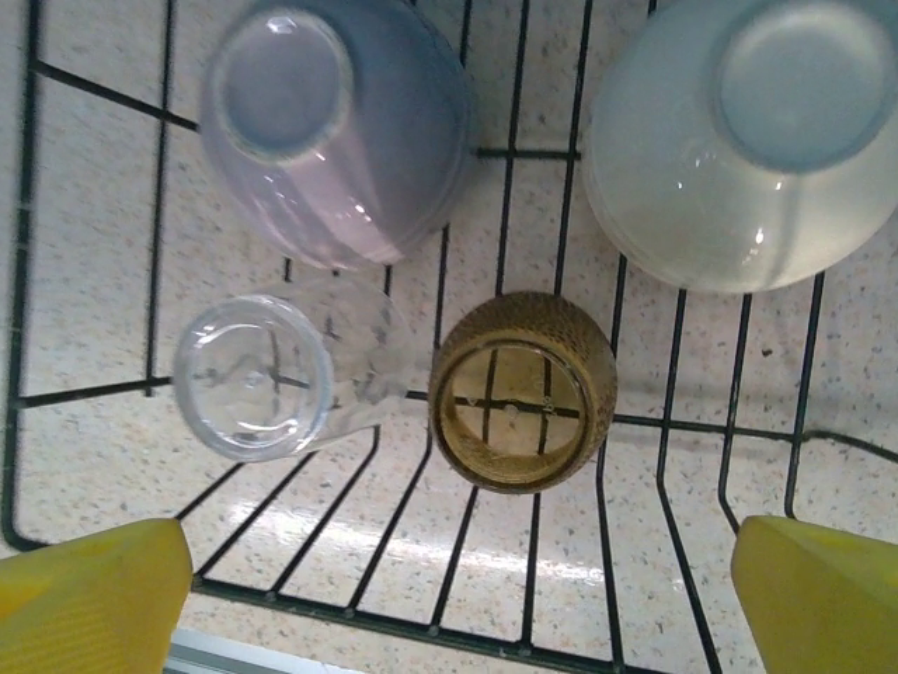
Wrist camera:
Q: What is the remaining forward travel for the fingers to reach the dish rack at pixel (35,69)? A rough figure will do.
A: around 126 millimetres
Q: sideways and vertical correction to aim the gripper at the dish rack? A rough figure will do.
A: left: 135 millimetres, up: 74 millimetres
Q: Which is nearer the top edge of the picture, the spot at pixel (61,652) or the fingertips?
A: the fingertips
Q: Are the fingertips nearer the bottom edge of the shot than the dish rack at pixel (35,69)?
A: yes
